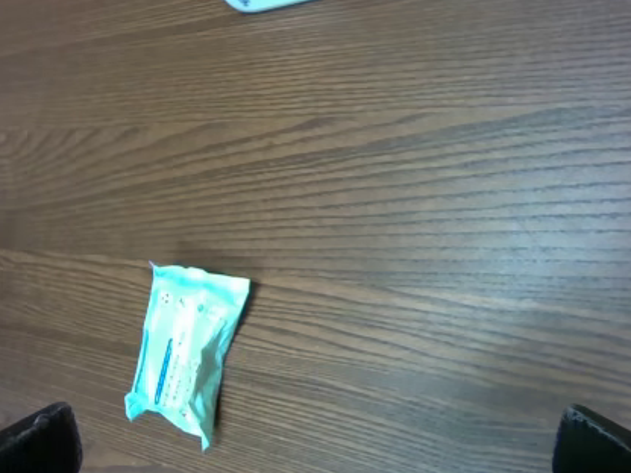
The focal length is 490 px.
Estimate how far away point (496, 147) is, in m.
0.31
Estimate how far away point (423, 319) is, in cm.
32.2
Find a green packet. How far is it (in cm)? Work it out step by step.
Location: (199, 299)
Endpoints: (170, 420), (202, 271)
Apparent size = √((202 − 170)² + (420 − 271)²) = 152 px
Physical size ≈ 11.6 cm
Distance = focal length × physical size ÷ apparent size = 490 × 11.6 ÷ 152 = 37.4 cm
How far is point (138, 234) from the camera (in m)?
0.43
